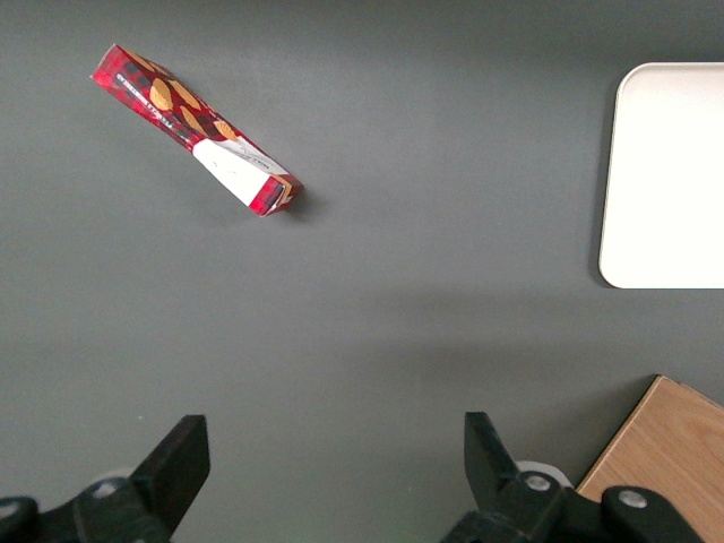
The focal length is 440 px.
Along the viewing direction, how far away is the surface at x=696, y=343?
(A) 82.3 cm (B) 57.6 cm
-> (B) 57.6 cm
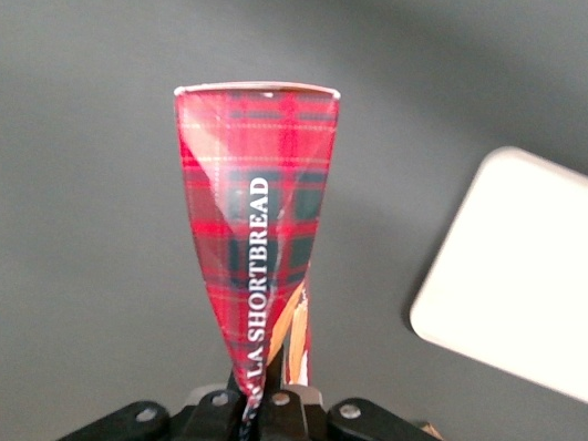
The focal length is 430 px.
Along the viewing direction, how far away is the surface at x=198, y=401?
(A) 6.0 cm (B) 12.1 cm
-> (B) 12.1 cm
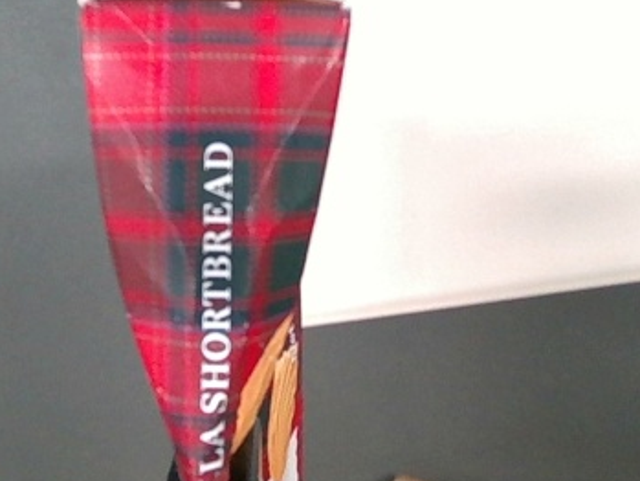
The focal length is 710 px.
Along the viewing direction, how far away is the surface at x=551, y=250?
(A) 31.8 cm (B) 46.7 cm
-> (B) 46.7 cm
